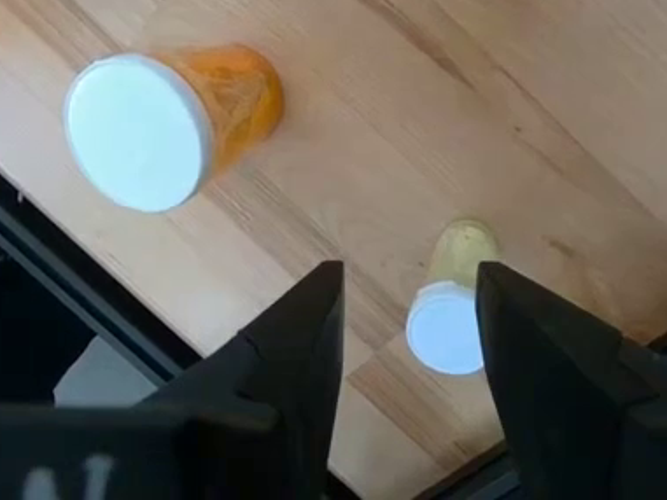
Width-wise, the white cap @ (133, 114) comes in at 1.7in.
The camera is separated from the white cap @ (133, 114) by 5.9in.
